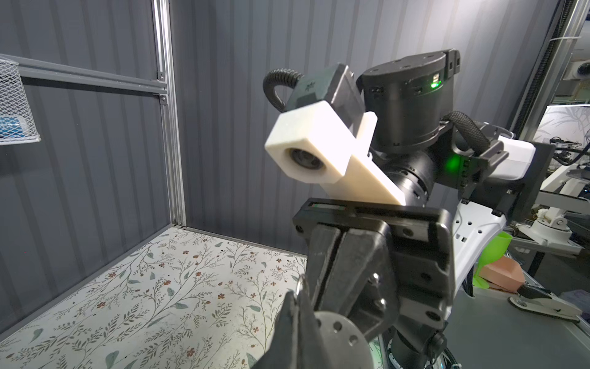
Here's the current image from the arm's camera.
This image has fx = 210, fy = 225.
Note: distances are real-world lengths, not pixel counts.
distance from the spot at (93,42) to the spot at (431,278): 75.0cm
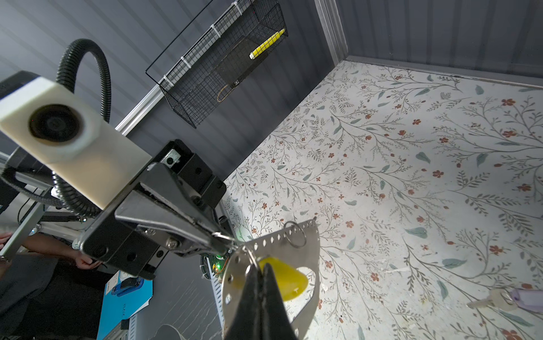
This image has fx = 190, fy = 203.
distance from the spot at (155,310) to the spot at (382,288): 69.1cm
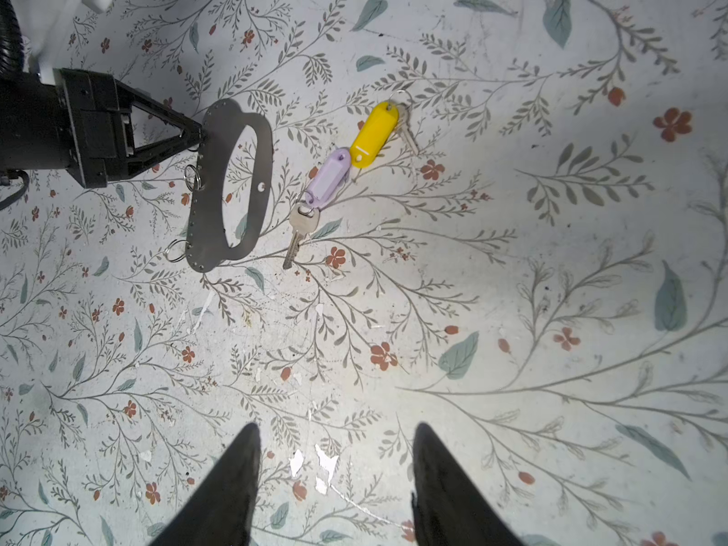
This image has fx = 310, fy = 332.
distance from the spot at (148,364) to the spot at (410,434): 25.0cm
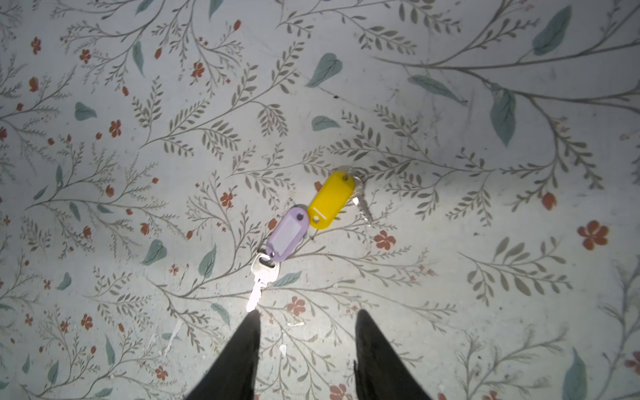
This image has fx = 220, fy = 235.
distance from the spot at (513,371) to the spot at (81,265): 40.6cm
